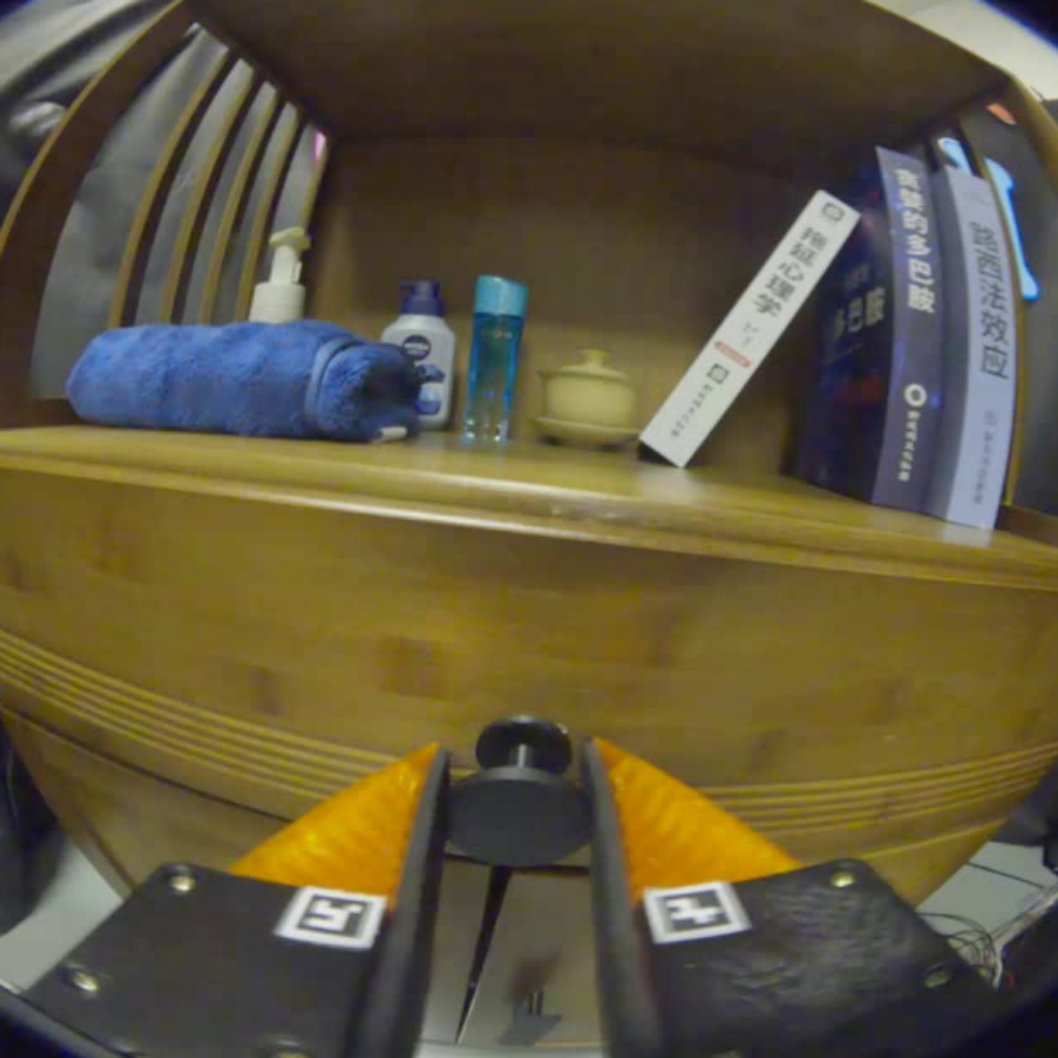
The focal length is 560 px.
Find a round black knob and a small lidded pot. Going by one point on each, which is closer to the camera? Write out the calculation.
Round black knob: at (518, 793), depth ~ 11.5 cm
Small lidded pot: at (590, 393), depth ~ 36.3 cm
Comparison: 11.5 < 36.3
Closer: round black knob
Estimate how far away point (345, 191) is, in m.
0.426
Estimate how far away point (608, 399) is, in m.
0.364
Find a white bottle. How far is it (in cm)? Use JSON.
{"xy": [423, 345], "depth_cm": 39.4}
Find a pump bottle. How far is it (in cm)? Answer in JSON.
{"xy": [281, 279], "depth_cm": 36.7}
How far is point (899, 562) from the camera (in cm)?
14.2
